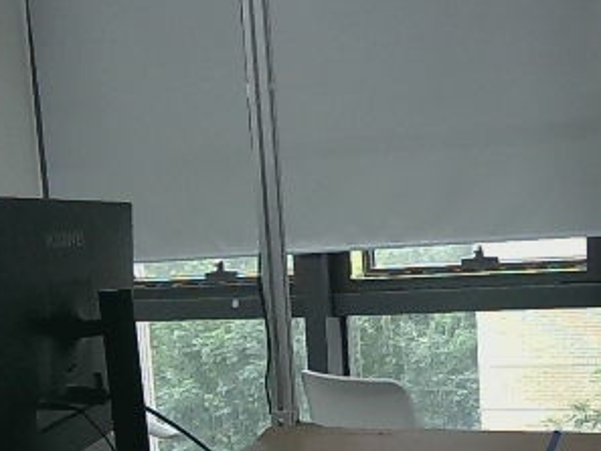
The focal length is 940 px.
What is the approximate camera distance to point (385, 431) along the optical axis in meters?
1.270

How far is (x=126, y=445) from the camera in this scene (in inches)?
44.51

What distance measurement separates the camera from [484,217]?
253.9 centimetres

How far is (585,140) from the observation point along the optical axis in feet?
7.993

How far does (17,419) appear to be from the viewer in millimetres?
1024

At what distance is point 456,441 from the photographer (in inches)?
46.67

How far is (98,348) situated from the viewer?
121.7 cm

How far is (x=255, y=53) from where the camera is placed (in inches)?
53.81

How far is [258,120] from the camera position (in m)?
1.366

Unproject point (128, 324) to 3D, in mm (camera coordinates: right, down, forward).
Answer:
(-210, 122, 1150)

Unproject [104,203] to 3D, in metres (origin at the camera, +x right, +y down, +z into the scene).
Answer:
(-0.261, -0.029, 1.268)

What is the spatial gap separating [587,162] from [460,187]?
338 millimetres

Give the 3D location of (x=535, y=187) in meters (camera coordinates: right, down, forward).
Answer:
(0.622, -0.101, 2.489)

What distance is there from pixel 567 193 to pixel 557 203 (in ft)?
0.120

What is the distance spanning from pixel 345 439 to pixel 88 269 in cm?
40.2
